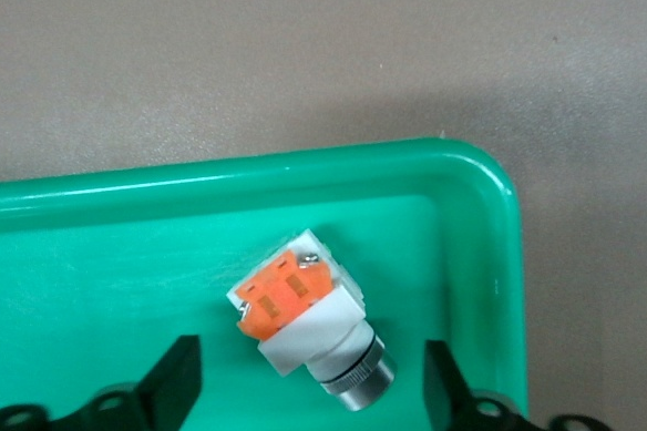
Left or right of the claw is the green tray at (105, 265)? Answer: left
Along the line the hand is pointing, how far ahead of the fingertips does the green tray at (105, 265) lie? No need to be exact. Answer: 1 centimetre
